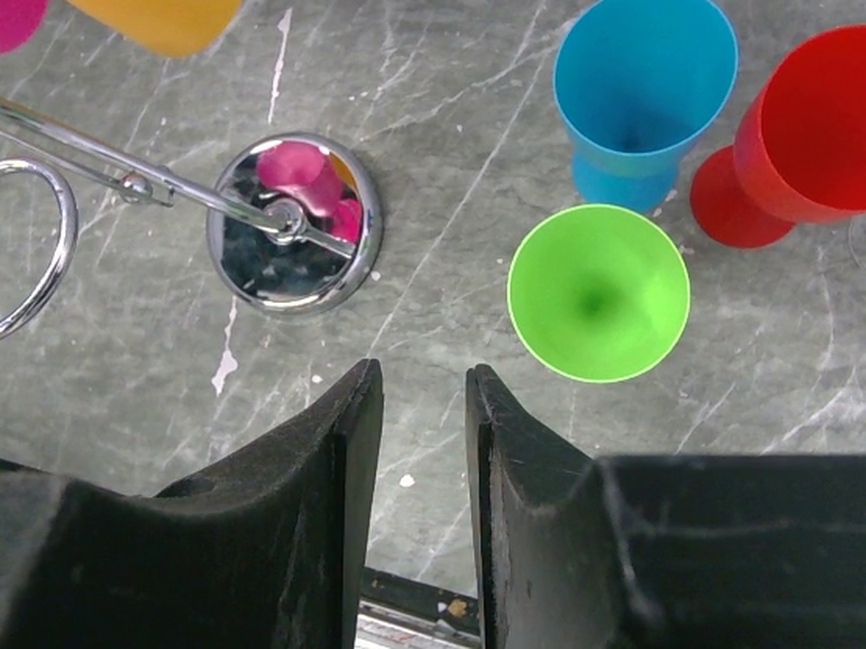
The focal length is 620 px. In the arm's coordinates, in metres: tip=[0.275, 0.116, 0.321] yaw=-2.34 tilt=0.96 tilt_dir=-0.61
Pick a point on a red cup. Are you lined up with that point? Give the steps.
Red cup: at (835, 138)
Where the gripper would land, going straight down: (538, 347)
Error right in the image ≈ 0.168 m
Error up in the image ≈ 0.115 m
Image right, in the arm's axes = (cos(yaw), sin(yaw)) = (cos(-2.34), sin(-2.34)) = (-0.696, -0.718)
Image up, in the arm's axes = (-sin(yaw), cos(yaw)) = (0.718, -0.696)
Move = error right × image right + error up × image up = 0.168 × (-0.696, -0.718) + 0.115 × (0.718, -0.696) = (-0.034, -0.201) m
New position = tip + move = (0.275, 0.116) + (-0.034, -0.201) = (0.241, -0.085) m
Length of the move = √((-0.034)² + (-0.201)²) = 0.204 m
Lined up (within 0.02 m)? 0.204 ≥ 0.02, so no
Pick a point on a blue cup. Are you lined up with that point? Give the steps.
Blue cup: at (645, 75)
Where the gripper would land, going straight down: (538, 347)
Error right in the image ≈ 0.070 m
Error up in the image ≈ 0.157 m
Image right, in the arm's axes = (cos(yaw), sin(yaw)) = (cos(-2.34), sin(-2.34)) = (-0.696, -0.718)
Image up, in the arm's axes = (-sin(yaw), cos(yaw)) = (0.718, -0.696)
Move = error right × image right + error up × image up = 0.070 × (-0.696, -0.718) + 0.157 × (0.718, -0.696) = (0.064, -0.160) m
New position = tip + move = (0.275, 0.116) + (0.064, -0.160) = (0.339, -0.044) m
Length of the move = √(0.064² + (-0.160)²) = 0.172 m
Lined up (within 0.02 m)? 0.172 ≥ 0.02, so no
